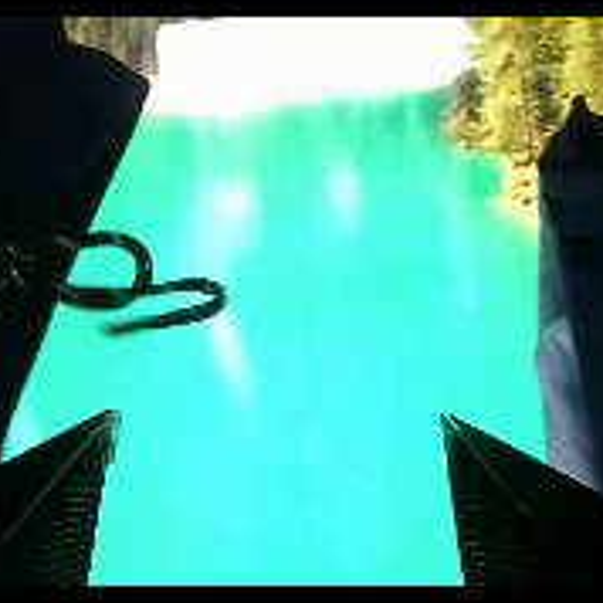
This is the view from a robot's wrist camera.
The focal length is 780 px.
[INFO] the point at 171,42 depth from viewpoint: 13.9 in
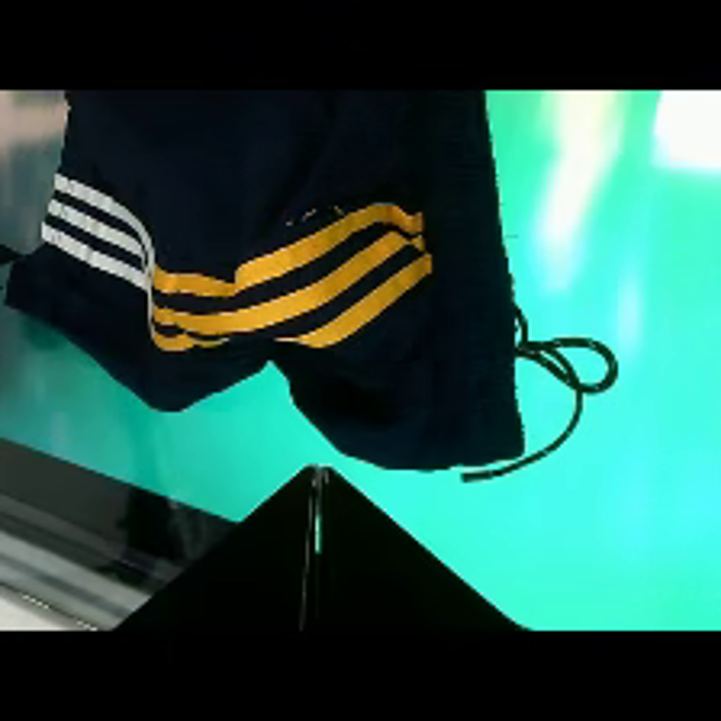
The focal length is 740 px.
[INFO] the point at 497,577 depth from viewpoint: 16.1 in
